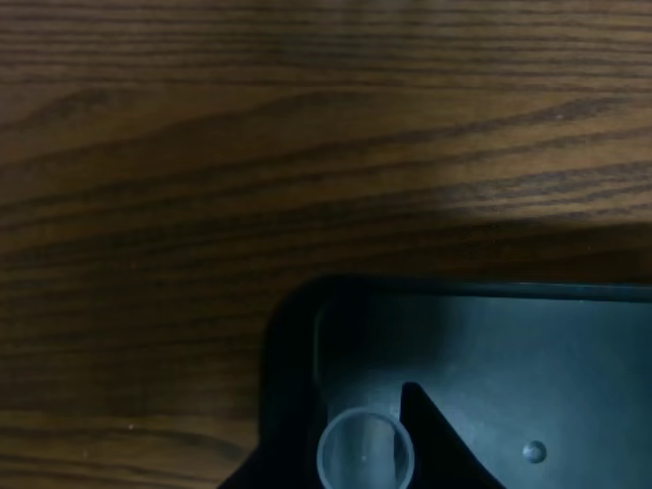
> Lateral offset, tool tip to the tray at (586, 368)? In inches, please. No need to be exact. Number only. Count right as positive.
3
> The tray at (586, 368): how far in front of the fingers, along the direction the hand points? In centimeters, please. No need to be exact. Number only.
6
